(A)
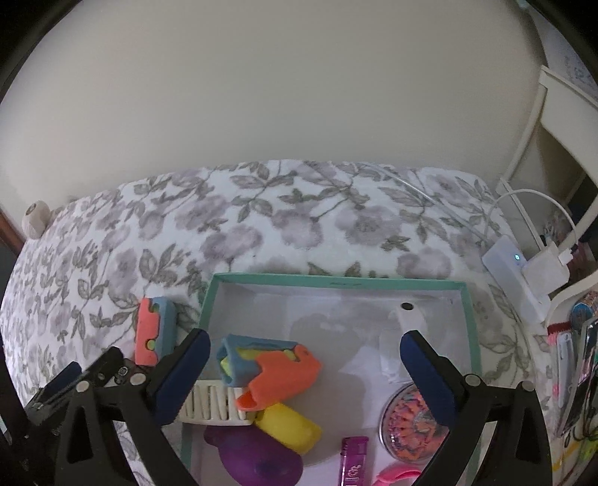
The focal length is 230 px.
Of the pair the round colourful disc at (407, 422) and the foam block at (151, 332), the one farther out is the foam block.
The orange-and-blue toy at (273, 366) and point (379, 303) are 11.4cm apart.
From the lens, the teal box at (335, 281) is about 18.9cm away.
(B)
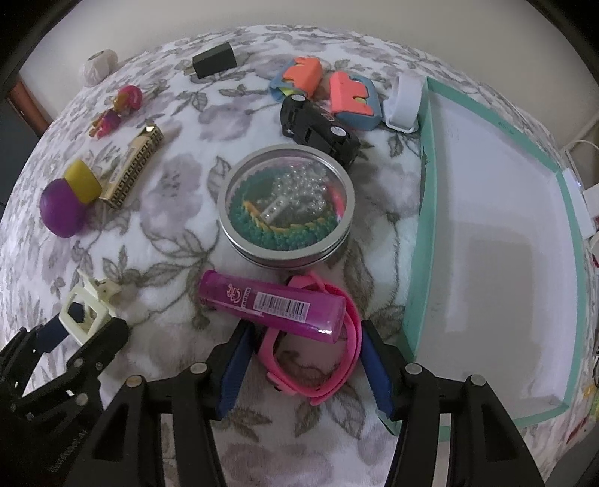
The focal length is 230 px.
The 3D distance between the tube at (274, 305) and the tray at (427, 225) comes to 9.5cm.
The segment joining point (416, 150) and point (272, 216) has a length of 13.8cm.
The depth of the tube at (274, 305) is 9.7cm.
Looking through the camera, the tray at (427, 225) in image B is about 11.7cm away.
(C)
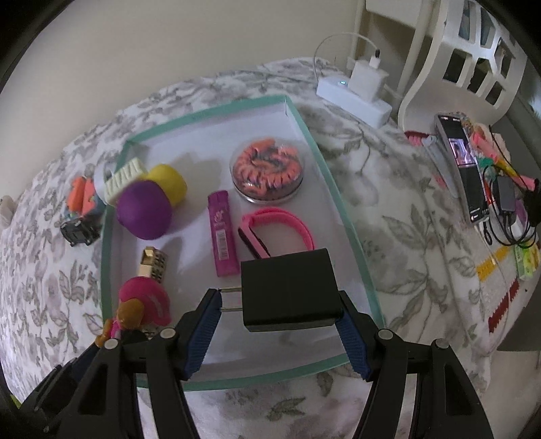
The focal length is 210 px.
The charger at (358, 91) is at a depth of 22.3cm.
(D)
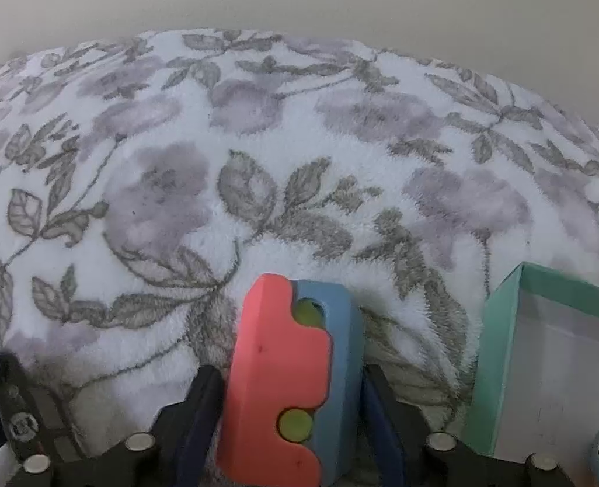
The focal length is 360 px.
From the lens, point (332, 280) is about 14.2cm away.
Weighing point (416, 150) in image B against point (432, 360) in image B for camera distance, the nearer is point (432, 360) in image B.
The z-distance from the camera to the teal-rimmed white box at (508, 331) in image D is 10.0cm.
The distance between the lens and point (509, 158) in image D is 18.8cm.
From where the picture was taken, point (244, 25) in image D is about 29.9cm away.
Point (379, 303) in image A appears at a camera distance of 19.8cm.
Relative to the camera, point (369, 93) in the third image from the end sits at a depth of 15.4cm.
